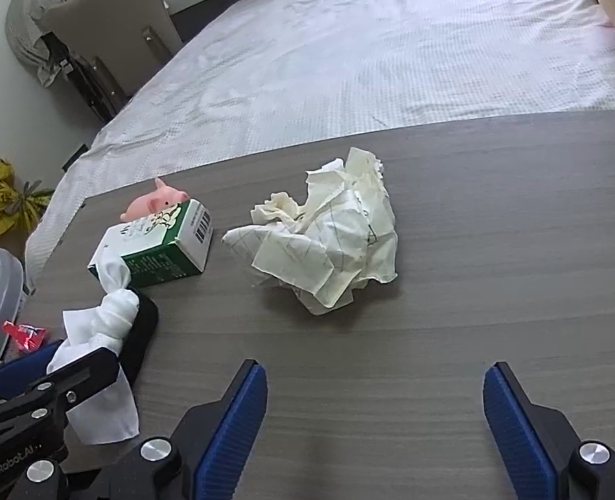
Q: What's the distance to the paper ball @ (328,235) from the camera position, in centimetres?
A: ~17.1 centimetres
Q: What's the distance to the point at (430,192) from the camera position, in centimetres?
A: ~21.7 centimetres
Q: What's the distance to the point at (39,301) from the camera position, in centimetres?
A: ~31.1 centimetres
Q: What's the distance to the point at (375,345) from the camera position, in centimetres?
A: ~17.2 centimetres
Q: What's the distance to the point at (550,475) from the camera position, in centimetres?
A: ~6.3 centimetres
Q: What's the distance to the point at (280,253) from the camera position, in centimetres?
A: ~16.5 centimetres
